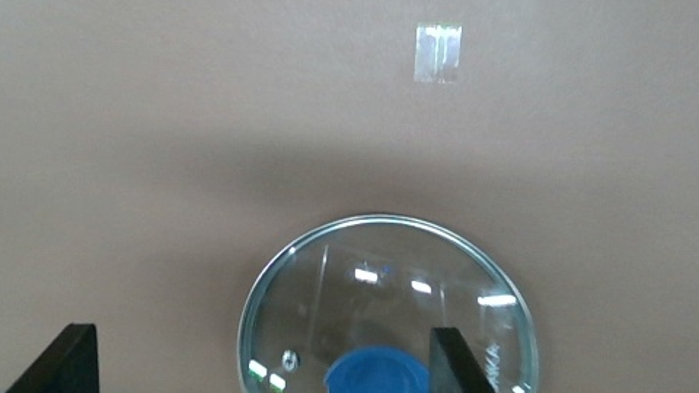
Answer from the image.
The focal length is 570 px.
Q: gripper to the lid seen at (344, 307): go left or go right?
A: right
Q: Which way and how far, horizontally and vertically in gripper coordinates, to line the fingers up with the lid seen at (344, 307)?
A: 1.4 in to the right / 2.3 in down
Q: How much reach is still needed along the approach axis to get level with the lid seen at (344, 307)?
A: 6.3 in
